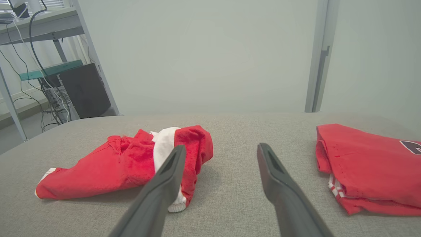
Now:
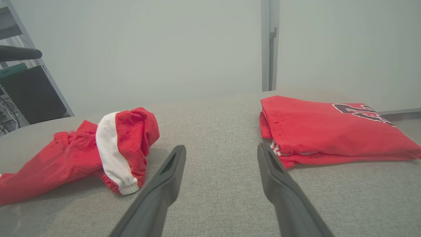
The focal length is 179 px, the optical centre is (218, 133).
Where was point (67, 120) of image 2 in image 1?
[116, 120]
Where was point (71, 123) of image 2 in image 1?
[121, 123]
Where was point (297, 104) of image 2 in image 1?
[359, 137]
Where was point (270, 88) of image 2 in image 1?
[313, 109]
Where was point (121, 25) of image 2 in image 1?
[173, 35]
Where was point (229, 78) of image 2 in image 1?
[271, 93]
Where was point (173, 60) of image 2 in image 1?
[217, 71]
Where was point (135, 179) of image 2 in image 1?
[184, 198]
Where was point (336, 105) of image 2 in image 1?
[404, 142]
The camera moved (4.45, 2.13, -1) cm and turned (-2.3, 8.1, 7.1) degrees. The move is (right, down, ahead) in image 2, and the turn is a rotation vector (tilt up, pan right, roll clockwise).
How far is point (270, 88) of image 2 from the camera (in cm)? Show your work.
In image 1: (313, 109)
Lens distortion: small
Without the rotation = (313, 109) rotated by (2.3, -8.1, -7.1) degrees = (279, 94)
Disparity in x = 279 - 270 = 9 px, too small to triangulate
Estimated depth: about 82.7 cm
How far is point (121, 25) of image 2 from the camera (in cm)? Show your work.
In image 1: (173, 35)
Lens distortion: small
Without the rotation = (173, 35) rotated by (2.3, -8.1, -7.1) degrees = (130, 28)
Disparity in x = 130 - 121 = 9 px, too small to triangulate
Estimated depth: about 69.6 cm
